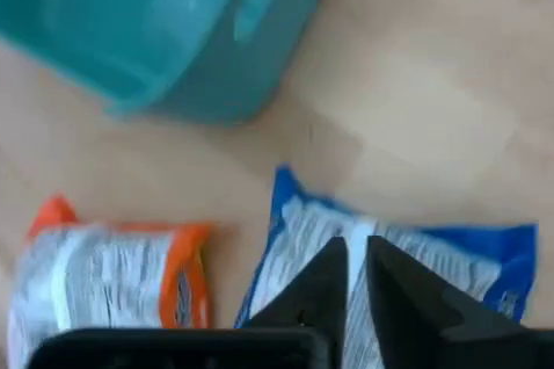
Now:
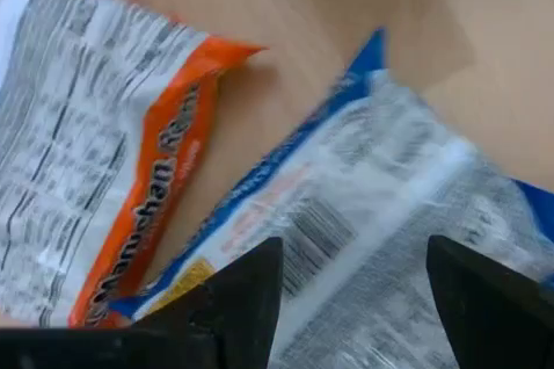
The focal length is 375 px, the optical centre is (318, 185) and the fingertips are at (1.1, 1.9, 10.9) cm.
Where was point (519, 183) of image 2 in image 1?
[427, 231]
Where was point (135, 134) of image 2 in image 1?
[156, 324]
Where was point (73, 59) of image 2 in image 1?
[102, 294]
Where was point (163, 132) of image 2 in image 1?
[176, 313]
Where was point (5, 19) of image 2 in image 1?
[57, 288]
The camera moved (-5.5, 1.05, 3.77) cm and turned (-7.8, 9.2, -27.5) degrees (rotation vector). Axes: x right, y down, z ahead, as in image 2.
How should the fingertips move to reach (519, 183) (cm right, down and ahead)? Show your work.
Same point in image 1: (427, 231)
Lens distortion: small
With the camera's turn undone = (427, 231) rotated by (7.8, -9.2, 27.5) degrees = (345, 210)
Shift in x = 345 − 519 = -174 px
Pixels from centre = 345 − 318 = 27 px
Depth = (focal length × move right − pixels from centre × move ahead) / shift = (375 × (-5.5) − 27 × 3.77) / (-174) = (-2062.5 − 101.79) / (-174) = -2164.29 / (-174) = 12.4 cm
Right of the camera = (x − centre x) × depth / focal length = (519 − 318) × 12.4 / 375 = 6.6 cm
Down from the camera = (y − centre y) × depth / focal length = (183 − 185) × 12.4 / 375 = -0.1 cm
From the fingertips = (right, down, depth) − fingertips = (6.6, -0.1, 12.4) − (1.1, 1.9, 10.9) = (5.5, -2.0, 1.5) cm
Is that point where the fingertips would close? no
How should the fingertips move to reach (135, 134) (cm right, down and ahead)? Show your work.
Same point in image 1: (156, 324)
Lens distortion: small
With the camera's turn undone = (156, 324) rotated by (7.8, -9.2, 27.5) degrees = (47, 171)
Shift in x = 47 − 135 = -88 px
Pixels from centre = 47 − 318 = -271 px
Depth = (focal length × move right − pixels from centre × move ahead) / shift = (375 × (-5.5) − (-271) × 3.77) / (-88) = (-2062.5 − (-1021.67)) / (-88) = -1040.83 / (-88) = 11.8 cm
Right of the camera = (x − centre x) × depth / focal length = (135 − 318) × 11.8 / 375 = -5.8 cm
Down from the camera = (y − centre y) × depth / focal length = (134 − 185) × 11.8 / 375 = -1.6 cm
From the fingertips = (right, down, depth) − fingertips = (-5.8, -1.6, 11.8) − (1.1, 1.9, 10.9) = (-6.9, -3.5, 0.9) cm
Is that point where the fingertips would close? no
